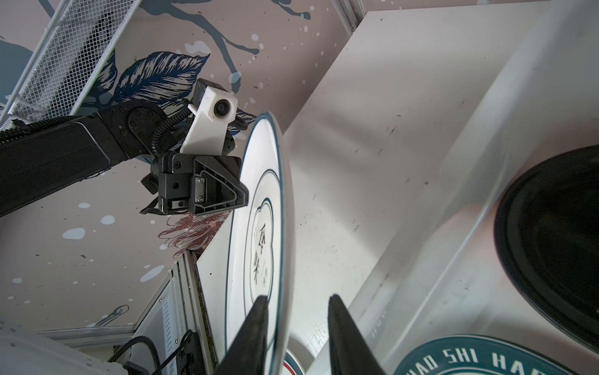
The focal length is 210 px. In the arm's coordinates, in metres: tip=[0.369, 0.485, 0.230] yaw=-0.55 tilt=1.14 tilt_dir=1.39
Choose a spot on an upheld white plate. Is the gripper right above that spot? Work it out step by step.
Upheld white plate: pixel (260, 266)
Going straight down, the gripper lands at: (355, 308)
Offset right in the image ≈ -0.070 m
Offset up in the image ≈ 0.030 m
Image right, in the arm's axes = (cos(yaw), sin(yaw)) = (cos(-0.55), sin(-0.55)) = (0.853, -0.523)
Image up, in the arm's axes = (-sin(yaw), cos(yaw)) = (0.523, 0.853)
Move = offset right × image right + offset up × image up = -0.070 × (0.853, -0.523) + 0.030 × (0.523, 0.853) = (-0.044, 0.062) m
New position = tip + move = (0.369, 0.485) + (-0.044, 0.062) = (0.325, 0.547) m
Distance to move = √((-0.044)² + 0.062²) = 0.076 m
Lined up (within 0.02 m)? 0.076 ≥ 0.02, so no
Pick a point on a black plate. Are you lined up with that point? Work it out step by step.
Black plate: pixel (547, 212)
Going straight down, the gripper lands at: (355, 308)
Offset right in the image ≈ 0.136 m
Offset up in the image ≈ 0.066 m
Image right, in the arm's axes = (cos(yaw), sin(yaw)) = (cos(-0.55), sin(-0.55)) = (0.853, -0.523)
Image up, in the arm's axes = (-sin(yaw), cos(yaw)) = (0.523, 0.853)
Move = offset right × image right + offset up × image up = 0.136 × (0.853, -0.523) + 0.066 × (0.523, 0.853) = (0.151, -0.015) m
New position = tip + move = (0.369, 0.485) + (0.151, -0.015) = (0.520, 0.470) m
Distance to move = √(0.151² + (-0.015)²) = 0.152 m
Lined up (within 0.02 m)? 0.152 ≥ 0.02, so no
